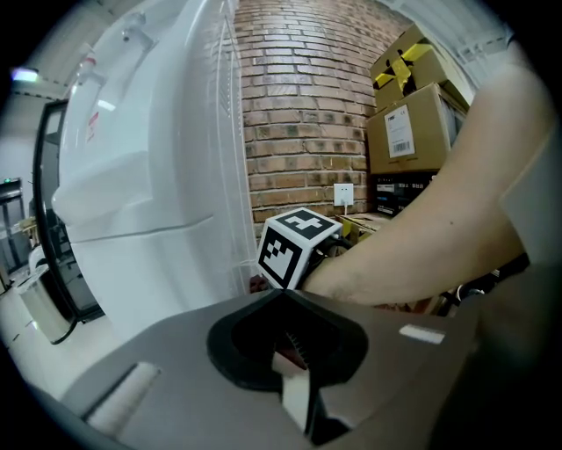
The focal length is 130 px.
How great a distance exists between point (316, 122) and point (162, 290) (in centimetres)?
61.0

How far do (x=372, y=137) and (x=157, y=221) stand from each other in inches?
25.10

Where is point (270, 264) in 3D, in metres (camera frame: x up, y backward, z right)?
(-0.048, -0.150, -0.010)

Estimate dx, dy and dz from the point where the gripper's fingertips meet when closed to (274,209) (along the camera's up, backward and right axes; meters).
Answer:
(0.108, -0.395, -0.027)

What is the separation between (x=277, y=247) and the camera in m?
0.142

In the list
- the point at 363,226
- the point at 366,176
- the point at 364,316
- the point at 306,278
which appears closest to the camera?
the point at 364,316

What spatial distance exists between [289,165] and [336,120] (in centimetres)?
27.4

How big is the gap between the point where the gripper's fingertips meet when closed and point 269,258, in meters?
0.048

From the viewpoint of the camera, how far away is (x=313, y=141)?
1.458 ft

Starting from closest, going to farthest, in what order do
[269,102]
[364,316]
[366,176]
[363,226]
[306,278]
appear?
[364,316]
[306,278]
[363,226]
[269,102]
[366,176]

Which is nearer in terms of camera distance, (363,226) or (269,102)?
(363,226)

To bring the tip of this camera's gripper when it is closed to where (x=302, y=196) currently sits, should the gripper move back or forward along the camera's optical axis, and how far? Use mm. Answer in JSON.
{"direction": "forward", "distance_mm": 386}

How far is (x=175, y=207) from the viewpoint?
75 mm

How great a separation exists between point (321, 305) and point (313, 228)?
8.2cm

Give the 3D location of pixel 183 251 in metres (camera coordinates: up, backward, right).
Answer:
(-0.020, -0.084, -0.069)

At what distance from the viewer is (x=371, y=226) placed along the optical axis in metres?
0.322

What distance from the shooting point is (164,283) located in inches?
3.39

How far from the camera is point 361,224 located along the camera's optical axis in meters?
0.340

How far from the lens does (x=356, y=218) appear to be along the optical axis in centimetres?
41.8

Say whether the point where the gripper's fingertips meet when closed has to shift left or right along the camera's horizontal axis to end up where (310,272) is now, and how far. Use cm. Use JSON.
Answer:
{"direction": "right", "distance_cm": 2.6}

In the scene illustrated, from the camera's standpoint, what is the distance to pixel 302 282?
137 millimetres

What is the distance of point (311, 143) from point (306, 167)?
0.310 feet

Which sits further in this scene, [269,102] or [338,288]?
[269,102]

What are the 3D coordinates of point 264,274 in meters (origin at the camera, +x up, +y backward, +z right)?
(-0.063, -0.157, -0.018)

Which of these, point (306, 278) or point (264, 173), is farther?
point (264, 173)

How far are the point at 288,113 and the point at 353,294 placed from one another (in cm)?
56.8

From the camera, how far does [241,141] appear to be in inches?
10.94
